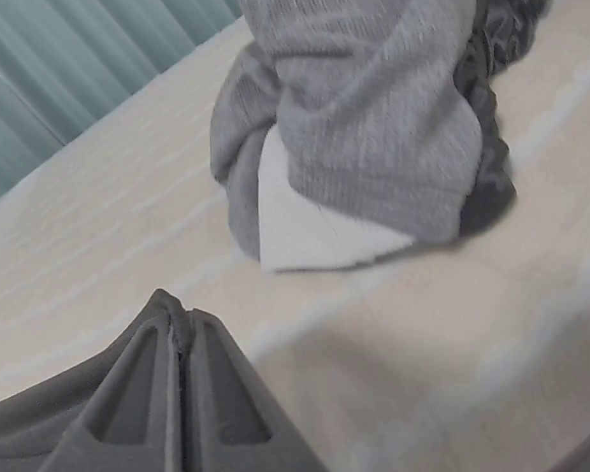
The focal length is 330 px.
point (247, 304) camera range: 0.212 m
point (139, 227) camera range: 0.336 m
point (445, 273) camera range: 0.171 m
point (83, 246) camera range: 0.372 m
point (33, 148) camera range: 1.125 m
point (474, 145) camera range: 0.149 m
